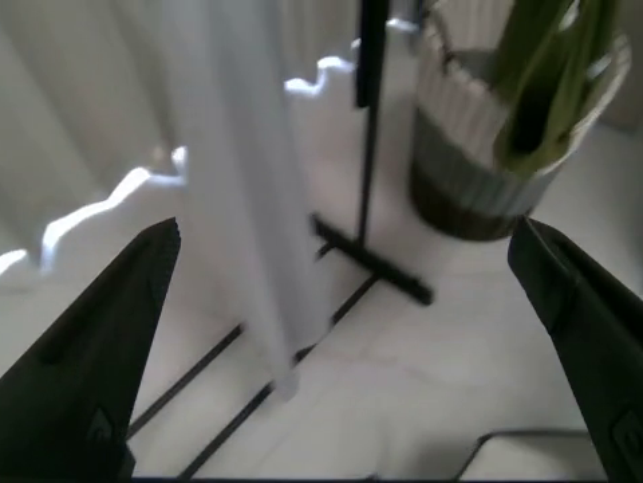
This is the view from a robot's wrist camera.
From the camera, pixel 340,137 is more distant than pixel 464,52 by 25 centimeters.
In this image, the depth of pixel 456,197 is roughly 98 centimeters.
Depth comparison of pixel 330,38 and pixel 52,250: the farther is pixel 330,38.
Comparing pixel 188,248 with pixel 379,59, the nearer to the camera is pixel 379,59.
